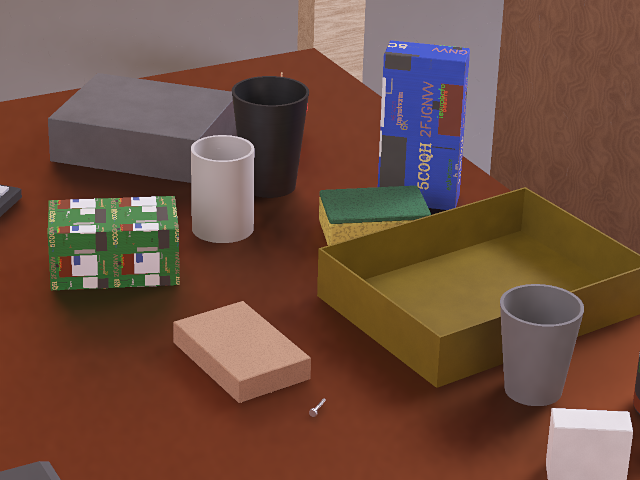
**distance from camera to the box @ (588, 445)?**
The depth is 135 cm.

**camera to the surface at (239, 454) distance pls**
Depth: 140 cm.

**The surface at (408, 223) is how far from the camera?**
Depth: 166 cm.

**What's the depth to the mug @ (222, 188)?**
It's roughly 170 cm from the lens.

**Work out how far the cup @ (272, 129) is from the surface at (408, 223).**
~20 cm

**How far off is the surface at (287, 365) from whoever took this picture?**
The surface at (287, 365) sits about 148 cm away.

